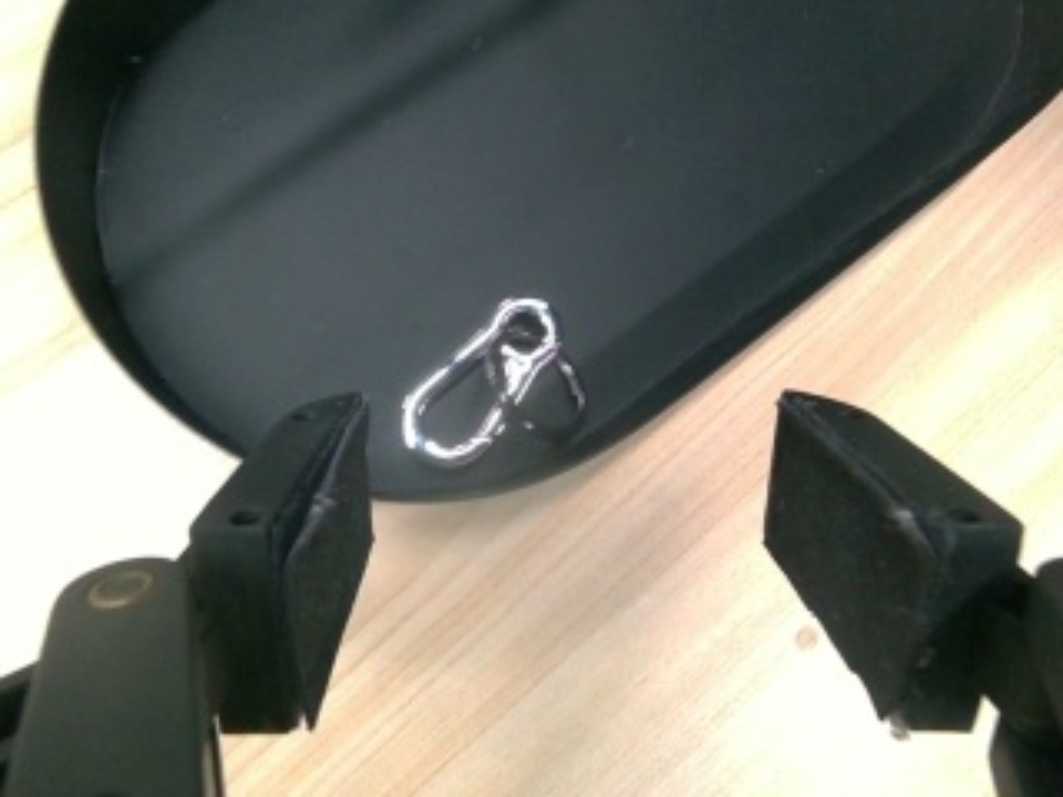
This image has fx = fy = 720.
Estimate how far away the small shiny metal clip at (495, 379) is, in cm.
18.2
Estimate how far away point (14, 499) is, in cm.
15.9
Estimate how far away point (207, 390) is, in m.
0.169
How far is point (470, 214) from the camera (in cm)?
18.6
